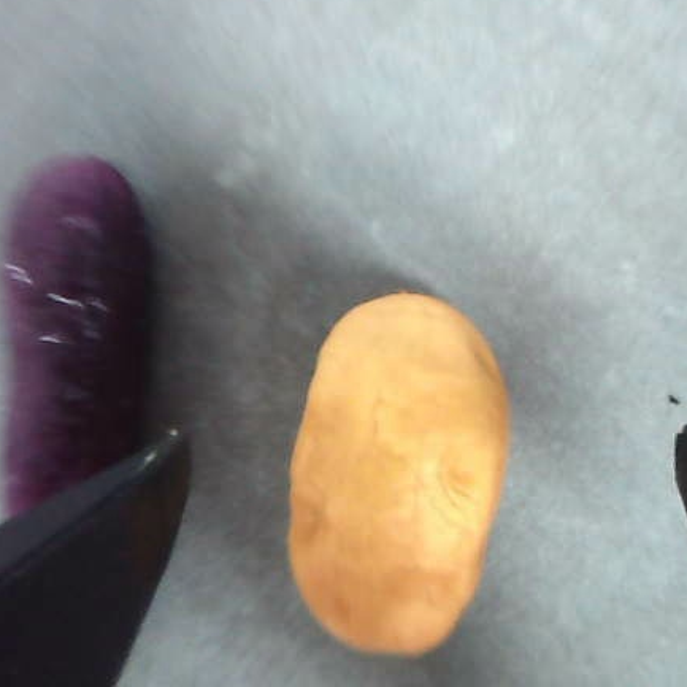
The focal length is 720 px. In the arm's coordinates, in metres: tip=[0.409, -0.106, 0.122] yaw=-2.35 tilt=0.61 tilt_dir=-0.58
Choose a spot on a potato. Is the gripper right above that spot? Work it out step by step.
Potato: at (399, 470)
Going straight down, the gripper lands at: (467, 462)
Error right in the image: about -0.016 m
Error up in the image: about -0.002 m
Image right, in the arm's axes = (cos(yaw), sin(yaw)) = (cos(-2.35), sin(-2.35)) = (-0.703, -0.711)
Image up, in the arm's axes = (-sin(yaw), cos(yaw)) = (0.711, -0.703)
Move = error right * image right + error up * image up = -0.016 * (-0.703, -0.711) + (-0.002) * (0.711, -0.703) = (0.010, 0.013) m
Target = tip + move = (0.409, -0.106) + (0.010, 0.013) = (0.419, -0.093) m
Distance to move = sqrt(0.010^2 + 0.013^2) = 0.016 m
Lined up (within 0.02 m)? 0.016 < 0.02, so yes
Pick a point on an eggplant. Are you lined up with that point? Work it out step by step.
Eggplant: at (70, 332)
Going straight down, the gripper lands at: (467, 462)
Error right in the image: about -0.121 m
Error up in the image: about 0.040 m
Image right, in the arm's axes = (cos(yaw), sin(yaw)) = (cos(-2.35), sin(-2.35)) = (-0.703, -0.711)
Image up, in the arm's axes = (-sin(yaw), cos(yaw)) = (0.711, -0.703)
Move = error right * image right + error up * image up = -0.121 * (-0.703, -0.711) + 0.040 * (0.711, -0.703) = (0.114, 0.058) m
Target = tip + move = (0.409, -0.106) + (0.114, 0.058) = (0.523, -0.048) m
Distance to move = sqrt(0.114^2 + 0.058^2) = 0.128 m
Lined up (within 0.02 m)? 0.128 >= 0.02, so no
